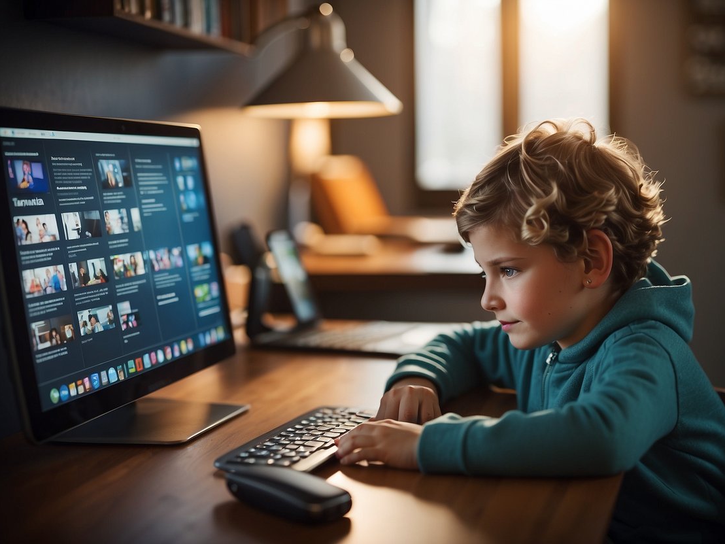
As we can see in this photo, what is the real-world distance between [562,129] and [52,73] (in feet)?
2.81

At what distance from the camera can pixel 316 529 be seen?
0.75m

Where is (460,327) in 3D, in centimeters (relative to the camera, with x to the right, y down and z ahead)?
(19, 11, 144)

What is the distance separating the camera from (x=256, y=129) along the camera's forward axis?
8.21 ft

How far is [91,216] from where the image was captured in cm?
99

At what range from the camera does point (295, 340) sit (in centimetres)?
169

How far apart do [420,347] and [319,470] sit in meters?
0.61

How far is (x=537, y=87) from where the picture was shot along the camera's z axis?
4099 mm

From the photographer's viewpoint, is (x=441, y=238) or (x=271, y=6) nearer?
(x=271, y=6)

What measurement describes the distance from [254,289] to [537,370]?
0.76 metres

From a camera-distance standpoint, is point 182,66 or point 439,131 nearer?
point 182,66

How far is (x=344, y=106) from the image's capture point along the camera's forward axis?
81.1 inches

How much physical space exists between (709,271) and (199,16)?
3.07 metres

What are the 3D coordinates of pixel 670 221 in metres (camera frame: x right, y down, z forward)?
(1.59, -0.26, 3.79)

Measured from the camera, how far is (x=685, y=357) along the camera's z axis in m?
0.99

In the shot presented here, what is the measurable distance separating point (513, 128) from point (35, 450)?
3.49m

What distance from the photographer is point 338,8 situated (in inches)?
166

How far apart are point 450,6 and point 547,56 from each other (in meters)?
0.62

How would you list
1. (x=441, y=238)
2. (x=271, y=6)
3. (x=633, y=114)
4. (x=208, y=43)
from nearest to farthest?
(x=208, y=43) < (x=271, y=6) < (x=441, y=238) < (x=633, y=114)

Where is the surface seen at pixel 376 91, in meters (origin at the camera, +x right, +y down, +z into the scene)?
(0.03, -0.44, 1.79)

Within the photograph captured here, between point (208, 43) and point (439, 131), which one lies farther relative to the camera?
point (439, 131)

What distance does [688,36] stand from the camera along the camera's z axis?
375 cm

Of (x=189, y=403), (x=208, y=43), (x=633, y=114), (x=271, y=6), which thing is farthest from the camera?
(x=633, y=114)
